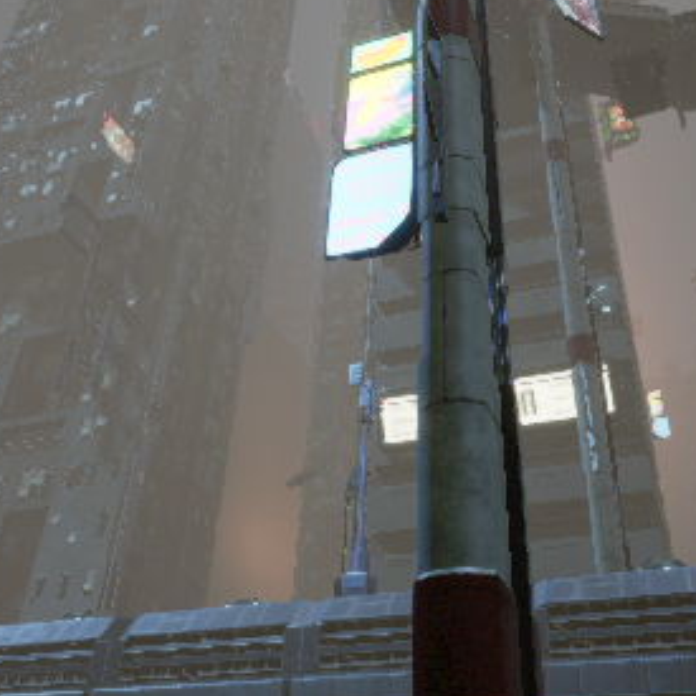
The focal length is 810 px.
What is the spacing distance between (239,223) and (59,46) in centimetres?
2878

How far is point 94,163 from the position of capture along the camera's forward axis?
57.5m

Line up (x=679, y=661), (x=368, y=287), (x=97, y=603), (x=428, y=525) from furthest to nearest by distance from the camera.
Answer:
(x=368, y=287) > (x=97, y=603) > (x=679, y=661) > (x=428, y=525)

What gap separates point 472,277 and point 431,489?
266cm

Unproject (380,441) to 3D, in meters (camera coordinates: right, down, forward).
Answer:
(1.59, 4.04, 36.73)

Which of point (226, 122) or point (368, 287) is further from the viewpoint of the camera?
point (226, 122)

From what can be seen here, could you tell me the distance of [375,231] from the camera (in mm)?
11245

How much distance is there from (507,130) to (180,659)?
3092 cm

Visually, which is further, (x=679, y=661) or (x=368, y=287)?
(x=368, y=287)

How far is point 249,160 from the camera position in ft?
217

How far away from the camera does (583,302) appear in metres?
26.6

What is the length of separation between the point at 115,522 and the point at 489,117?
37.6 meters

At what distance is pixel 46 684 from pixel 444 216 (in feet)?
68.4

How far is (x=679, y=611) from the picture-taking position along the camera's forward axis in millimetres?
18799

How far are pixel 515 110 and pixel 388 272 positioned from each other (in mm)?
10853

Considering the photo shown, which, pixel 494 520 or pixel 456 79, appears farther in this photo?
pixel 456 79

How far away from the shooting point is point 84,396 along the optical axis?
5000cm

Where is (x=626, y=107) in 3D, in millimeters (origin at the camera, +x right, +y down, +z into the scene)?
(11845, -10263, 32798)

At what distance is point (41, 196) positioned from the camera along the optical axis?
57764 mm

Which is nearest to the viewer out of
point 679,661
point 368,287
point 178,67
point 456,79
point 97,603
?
point 456,79

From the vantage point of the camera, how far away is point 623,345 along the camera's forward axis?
114ft

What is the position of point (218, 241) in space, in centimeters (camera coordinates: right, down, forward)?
(-958, -830, 6174)

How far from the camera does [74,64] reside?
7198cm
